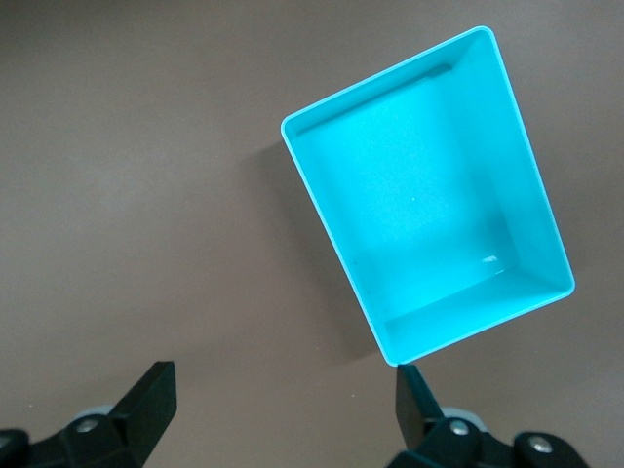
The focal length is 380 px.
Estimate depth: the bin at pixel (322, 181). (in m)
0.509 m
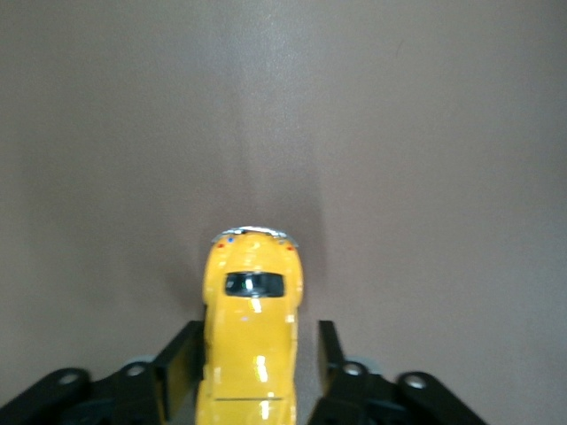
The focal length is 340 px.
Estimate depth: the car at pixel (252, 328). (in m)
0.140 m
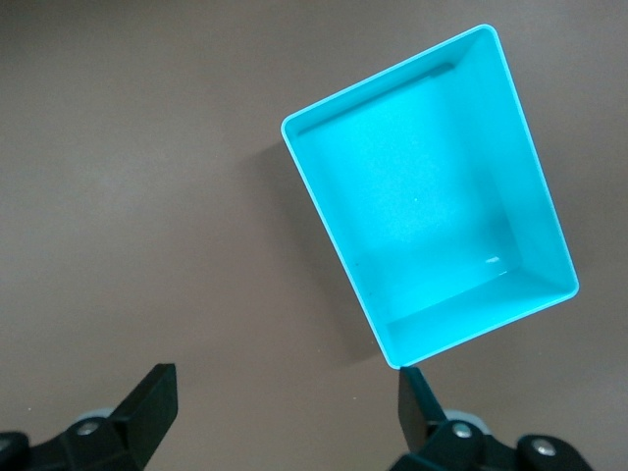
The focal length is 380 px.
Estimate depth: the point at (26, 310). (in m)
0.547 m
